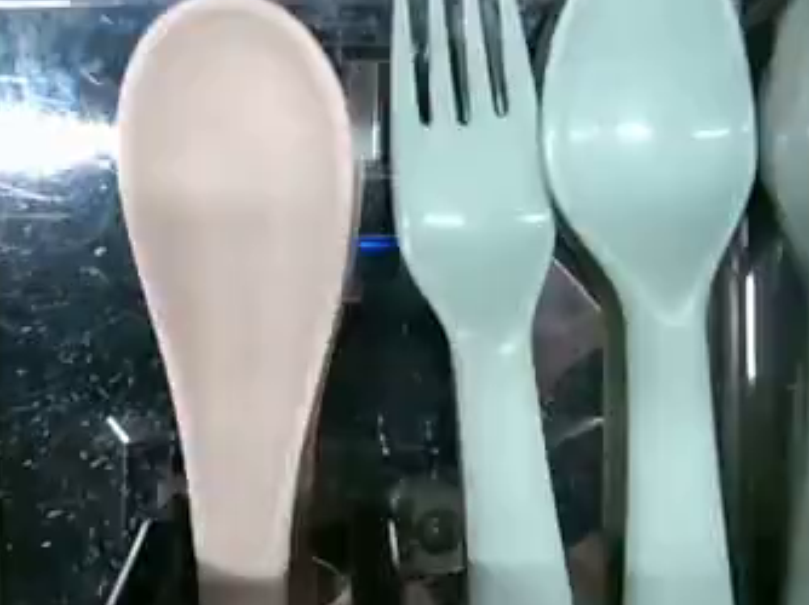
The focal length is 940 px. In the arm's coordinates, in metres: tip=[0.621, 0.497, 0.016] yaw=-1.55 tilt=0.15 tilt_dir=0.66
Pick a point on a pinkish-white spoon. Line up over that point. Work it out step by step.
Pinkish-white spoon: at (233, 231)
Going straight down, the gripper lands at: (273, 559)
Offset right in the image: about -0.004 m
Offset up in the image: about 0.055 m
Image right, in the arm's axes = (cos(yaw), sin(yaw)) = (cos(-1.55), sin(-1.55)) = (0.021, -1.000)
Image up, in the arm's axes = (-sin(yaw), cos(yaw)) = (1.000, 0.021)
Move = offset right * image right + offset up * image up = -0.004 * (0.021, -1.000) + 0.055 * (1.000, 0.021) = (0.055, 0.005) m
Goal = tip + move = (0.621, 0.497) + (0.055, 0.005) = (0.676, 0.502) m
Length of the move = sqrt(0.055^2 + 0.005^2) = 0.055 m
Lined up before the move (within 0.02 m)? 0.055 >= 0.02, so no
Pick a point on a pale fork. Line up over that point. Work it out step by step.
Pale fork: at (478, 279)
Going straight down, the gripper lands at: (273, 559)
Offset right in the image: about 0.033 m
Offset up in the image: about 0.047 m
Image right, in the arm's axes = (cos(yaw), sin(yaw)) = (cos(-1.55), sin(-1.55)) = (0.021, -1.000)
Image up, in the arm's axes = (-sin(yaw), cos(yaw)) = (1.000, 0.021)
Move = offset right * image right + offset up * image up = 0.033 * (0.021, -1.000) + 0.047 * (1.000, 0.021) = (0.048, -0.032) m
Goal = tip + move = (0.621, 0.497) + (0.048, -0.032) = (0.669, 0.465) m
Length of the move = sqrt(0.048^2 + (-0.032)^2) = 0.058 m
Lined up before the move (within 0.02 m)? 0.058 >= 0.02, so no
